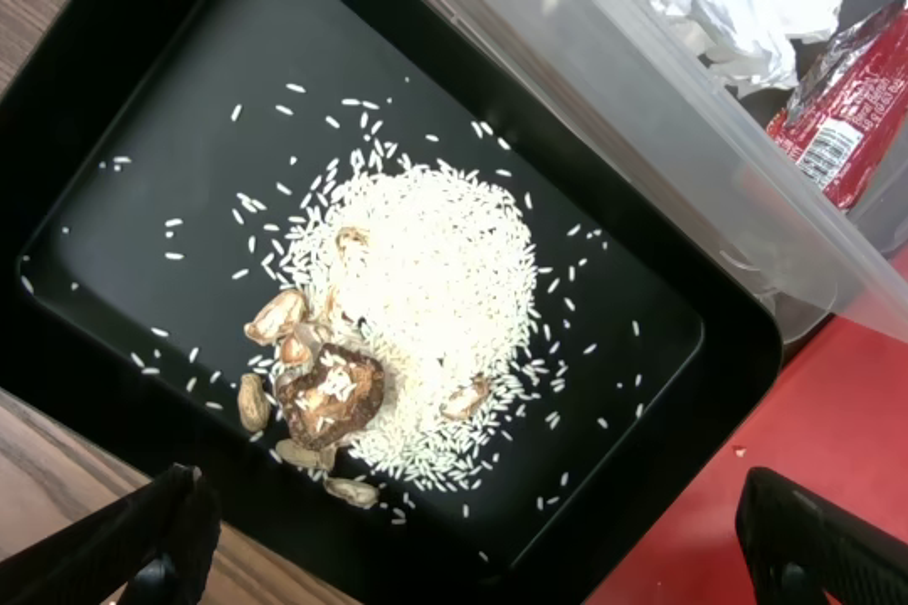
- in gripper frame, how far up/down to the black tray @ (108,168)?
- 28 mm up.
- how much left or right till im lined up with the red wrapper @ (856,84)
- 153 mm to the right.
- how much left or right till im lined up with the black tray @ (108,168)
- 141 mm to the left.
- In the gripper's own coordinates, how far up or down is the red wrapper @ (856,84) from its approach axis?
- 56 mm up.
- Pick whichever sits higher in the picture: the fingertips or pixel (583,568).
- The fingertips.
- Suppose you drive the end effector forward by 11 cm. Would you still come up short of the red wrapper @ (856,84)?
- Yes.
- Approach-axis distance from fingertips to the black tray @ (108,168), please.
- Around 137 mm.
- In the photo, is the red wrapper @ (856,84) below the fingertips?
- No.
